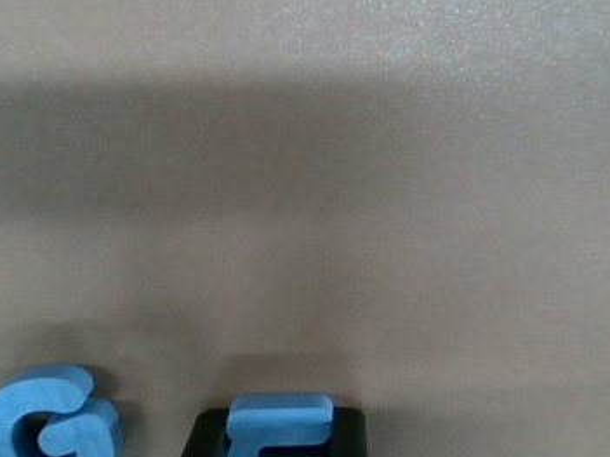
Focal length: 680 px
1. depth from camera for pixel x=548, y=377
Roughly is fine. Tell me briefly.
Somewhere near 152 mm.
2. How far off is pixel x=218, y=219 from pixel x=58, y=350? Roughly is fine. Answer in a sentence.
It comes to 48 mm.
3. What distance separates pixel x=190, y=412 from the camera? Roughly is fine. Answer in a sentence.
It's 156 mm away.
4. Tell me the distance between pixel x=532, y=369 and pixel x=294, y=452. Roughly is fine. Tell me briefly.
57 mm
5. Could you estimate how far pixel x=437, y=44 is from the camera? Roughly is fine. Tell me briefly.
About 136 mm from the camera.
